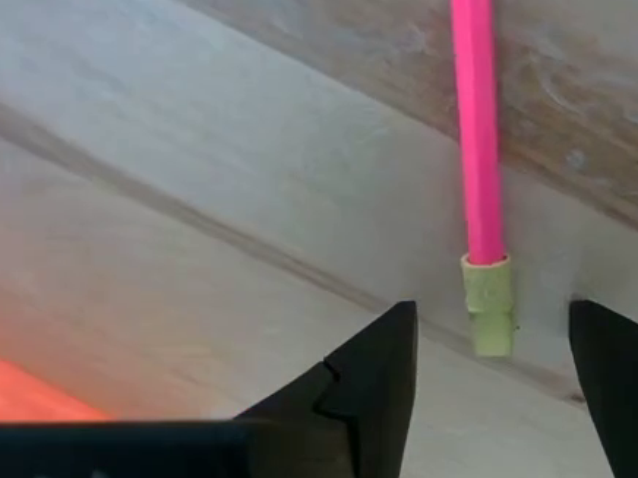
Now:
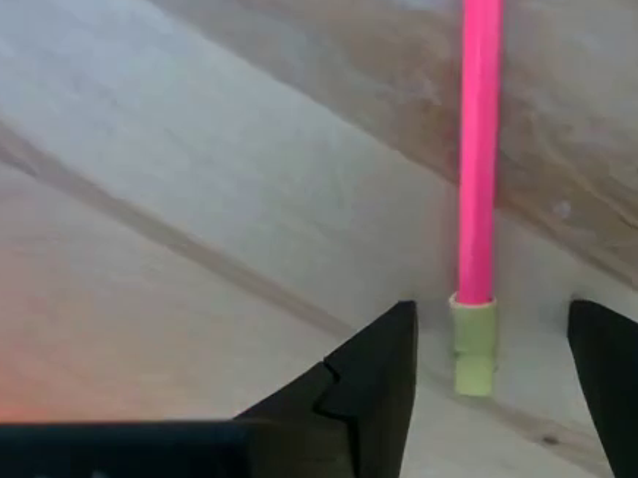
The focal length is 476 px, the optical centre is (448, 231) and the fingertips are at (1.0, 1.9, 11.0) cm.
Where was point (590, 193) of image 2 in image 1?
[604, 139]
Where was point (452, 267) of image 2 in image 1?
[462, 227]
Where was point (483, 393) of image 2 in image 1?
[503, 354]
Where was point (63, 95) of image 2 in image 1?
[71, 83]
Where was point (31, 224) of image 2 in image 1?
[67, 211]
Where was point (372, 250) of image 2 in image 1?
[380, 215]
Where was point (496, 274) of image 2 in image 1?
[508, 231]
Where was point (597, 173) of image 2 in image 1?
[610, 116]
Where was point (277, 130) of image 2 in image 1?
[274, 100]
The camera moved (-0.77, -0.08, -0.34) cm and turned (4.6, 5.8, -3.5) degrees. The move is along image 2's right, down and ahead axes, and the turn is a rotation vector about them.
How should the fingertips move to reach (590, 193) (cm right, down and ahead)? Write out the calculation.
Same point in image 1: (604, 139)
Lens distortion: small
Corrected for the turn = (604, 139) rotated by (-4.6, -5.8, 3.5) degrees = (555, 188)
Parallax in x = 555 - 590 = -35 px
Pixels from centre = 555 - 448 = 107 px
Depth = (focal length × move right - pixels from centre × move ahead) / parallax = (476 × (-0.77) - 107 × (-0.34)) / (-35) = (-366.52 - (-36.38)) / (-35) = -330.14 / (-35) = 9.4 cm
Right of the camera = (x - centre x) × depth / focal length = (590 - 448) × 9.4 / 476 = 2.8 cm
Down from the camera = (y - centre y) × depth / focal length = (193 - 231) × 9.4 / 476 = -0.8 cm
Offset = (right, down, depth) - fingertips = (2.8, -0.8, 9.4) - (1.0, 1.9, 11.0) = (1.8, -2.7, -1.6) cm
Would closing now pinch that exact spot? no
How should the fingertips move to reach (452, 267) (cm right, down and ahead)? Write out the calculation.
Same point in image 1: (462, 227)
Lens distortion: small
Corrected for the turn = (462, 227) rotated by (-4.6, -5.8, 3.5) degrees = (413, 265)
Parallax in x = 413 - 452 = -39 px
Pixels from centre = 413 - 448 = -35 px
Depth = (focal length × move right - pixels from centre × move ahead) / parallax = (476 × (-0.77) - (-35) × (-0.34)) / (-39) = (-366.52 - 11.9) / (-39) = -378.42 / (-39) = 9.7 cm
Right of the camera = (x - centre x) × depth / focal length = (452 - 448) × 9.7 / 476 = 0.1 cm
Down from the camera = (y - centre y) × depth / focal length = (267 - 231) × 9.7 / 476 = 0.7 cm
Offset = (right, down, depth) - fingertips = (0.1, 0.7, 9.7) - (1.0, 1.9, 11.0) = (-0.9, -1.2, -1.3) cm
Would closing now pinch that exact spot? maybe
